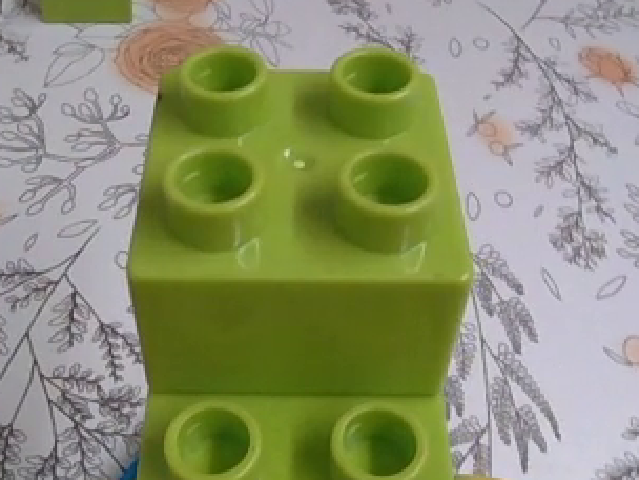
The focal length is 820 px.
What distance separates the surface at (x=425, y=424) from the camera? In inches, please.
3.4 inches.

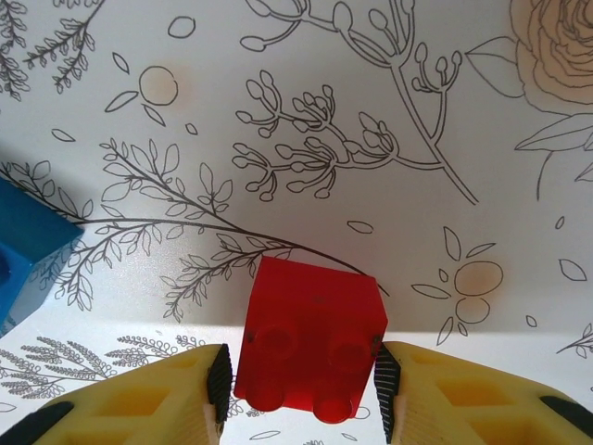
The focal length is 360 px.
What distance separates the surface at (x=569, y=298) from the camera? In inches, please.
3.9 inches.

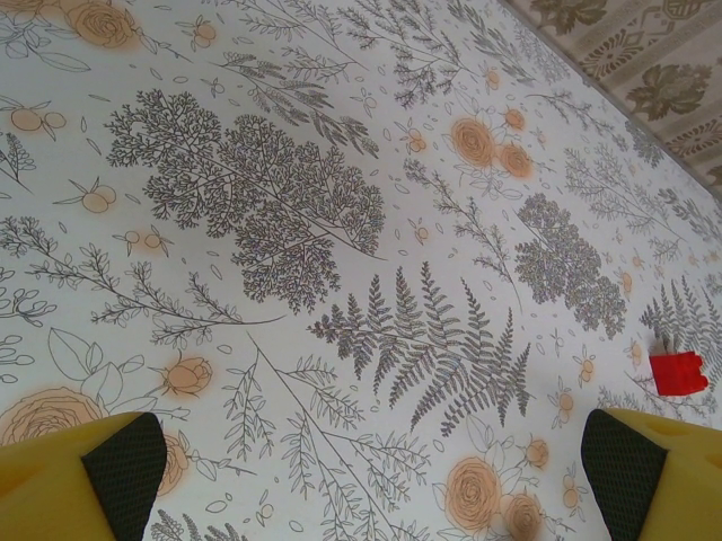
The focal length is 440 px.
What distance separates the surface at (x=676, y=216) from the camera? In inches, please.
16.8 inches.

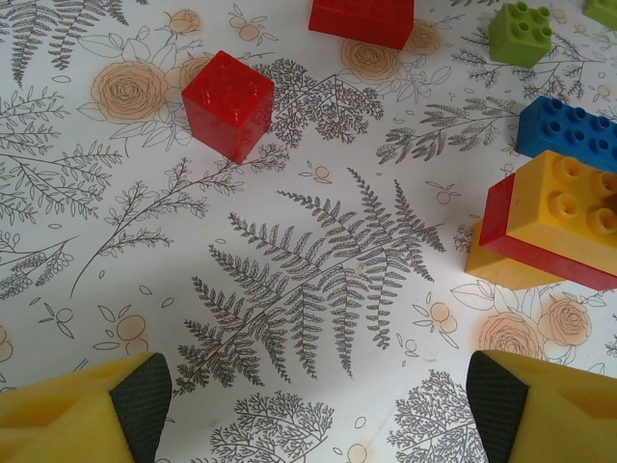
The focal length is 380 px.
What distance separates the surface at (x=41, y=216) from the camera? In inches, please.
7.2 inches.

